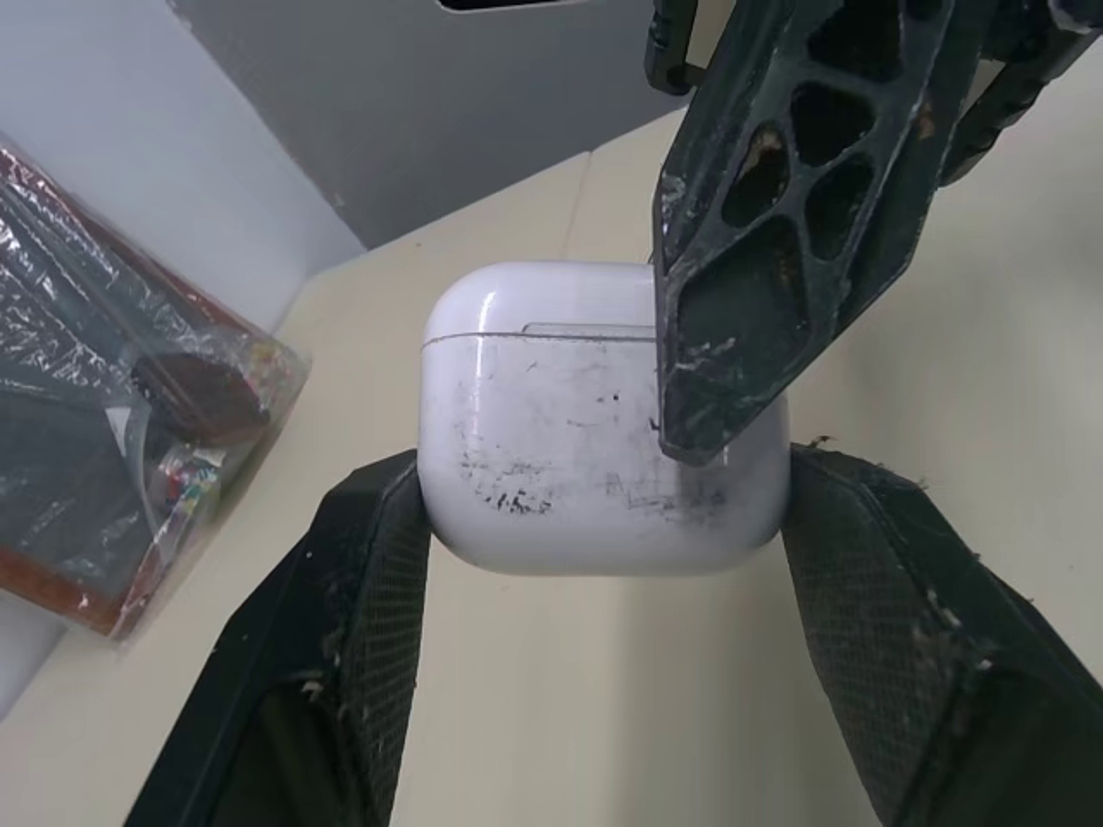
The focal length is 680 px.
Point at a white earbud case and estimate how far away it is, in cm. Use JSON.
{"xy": [602, 414], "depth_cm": 8.9}
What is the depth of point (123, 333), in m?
0.502
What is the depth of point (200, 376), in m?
0.525
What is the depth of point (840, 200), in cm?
6.8
